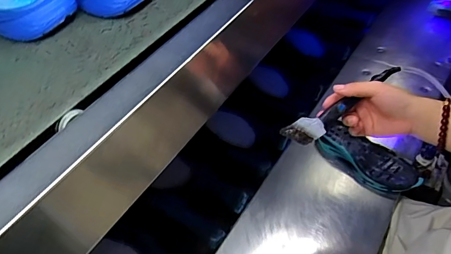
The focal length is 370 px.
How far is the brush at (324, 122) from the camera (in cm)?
49.9
